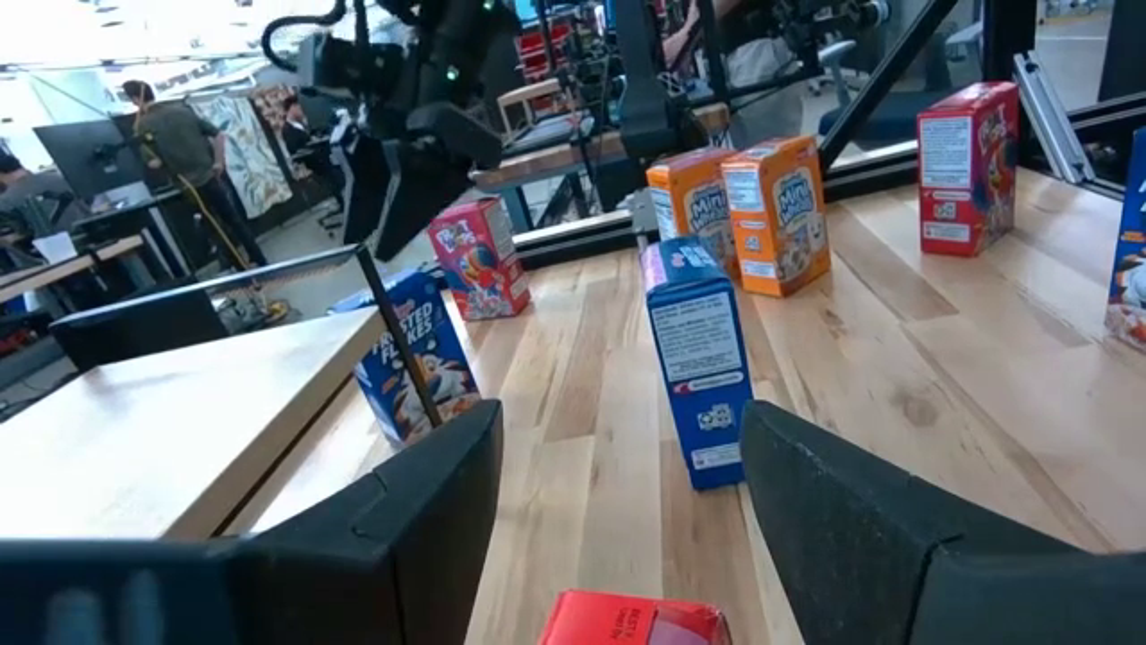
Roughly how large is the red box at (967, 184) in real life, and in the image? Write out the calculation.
Physical span: about 13.3 cm
Opposite edges: (967, 88), (967, 255)
Span in pixels = 255 - 88 = 167 px
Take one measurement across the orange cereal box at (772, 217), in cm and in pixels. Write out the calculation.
Physical span: about 7.9 cm
Opposite edges: (733, 223), (822, 211)
Span in pixels = sqrt((822 - 733)^2 + (223 - 211)^2) = 90 px
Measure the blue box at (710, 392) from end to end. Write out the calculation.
Physical span: about 13.7 cm
Opposite edges: (677, 239), (730, 483)
Span in pixels = sqrt((730 - 677)^2 + (483 - 239)^2) = 250 px
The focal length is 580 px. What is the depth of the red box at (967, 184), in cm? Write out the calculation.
Depth = focal length * physical span / span in pixels = 580 * 13.3 / 167 = 46.2 cm
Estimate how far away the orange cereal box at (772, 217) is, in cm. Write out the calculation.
Depth = focal length * physical span / span in pixels = 580 * 7.9 / 90 = 50.9 cm
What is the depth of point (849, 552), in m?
0.072
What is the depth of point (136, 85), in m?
3.603
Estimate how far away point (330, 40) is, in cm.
35.0
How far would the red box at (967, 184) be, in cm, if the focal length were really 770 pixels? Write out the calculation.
Depth = focal length * physical span / span in pixels = 770 * 13.3 / 167 = 61.3 cm
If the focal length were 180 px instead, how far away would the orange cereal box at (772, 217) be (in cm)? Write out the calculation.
Depth = focal length * physical span / span in pixels = 180 * 7.9 / 90 = 15.8 cm
